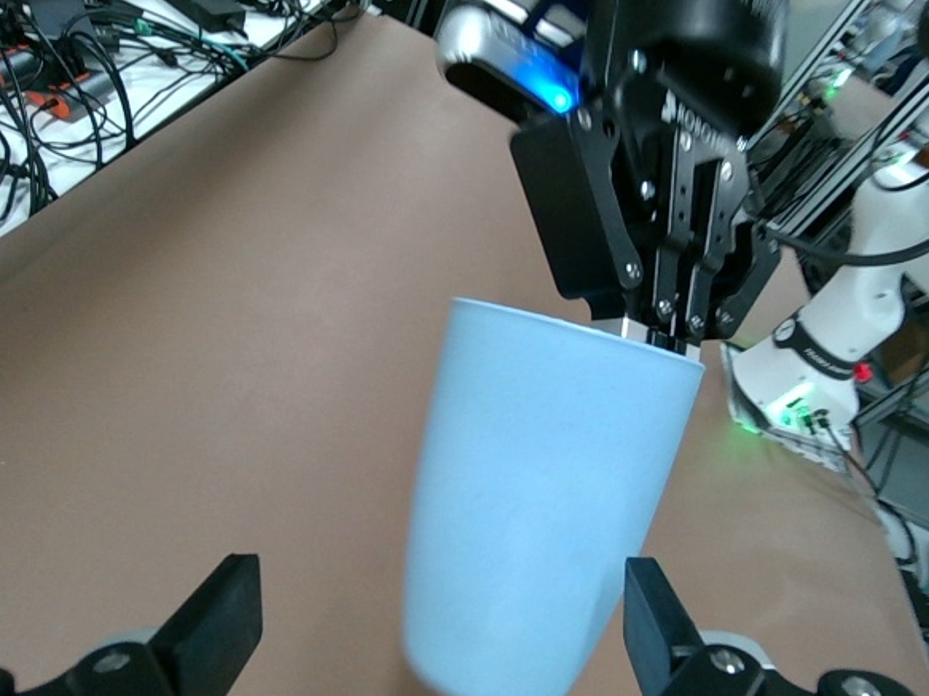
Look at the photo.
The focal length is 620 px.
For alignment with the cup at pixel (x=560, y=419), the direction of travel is right.
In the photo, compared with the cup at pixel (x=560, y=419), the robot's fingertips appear lower.
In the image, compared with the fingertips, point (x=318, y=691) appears lower.
